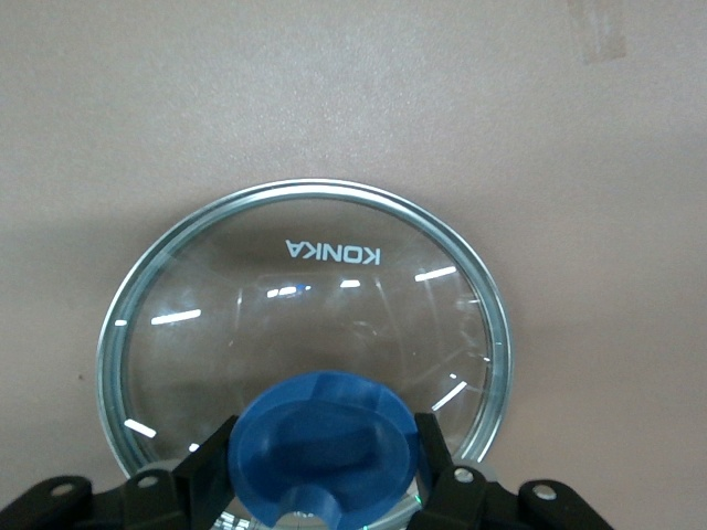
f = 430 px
[request] Distance of the surface at (x=514, y=427) from camera < 0.1 metres?
[reply] nope
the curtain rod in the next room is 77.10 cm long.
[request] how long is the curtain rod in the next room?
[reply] the curtain rod in the next room is 77.10 cm long.
[request] What's the 3D distance the surface at (x=23, y=428) to the lid seen at (x=309, y=298)? Answer in a sentence.
[reply] The distance is about 0.130 metres.
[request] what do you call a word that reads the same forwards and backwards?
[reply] a word that reads the same both ways is called a palindrome.
[request] At what distance from the camera does the lid seen at (x=309, y=298) appear? Answer in a sentence.
[reply] It's about 0.179 metres away.
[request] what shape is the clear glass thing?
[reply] round
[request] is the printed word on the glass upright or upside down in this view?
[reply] upside down
[request] I need to know: is the surface at (x=34, y=102) nearer the camera than the surface at (x=23, y=428) is?
[reply] yep
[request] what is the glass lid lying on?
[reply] the glass lid is lying on a plain beige-grey surface.
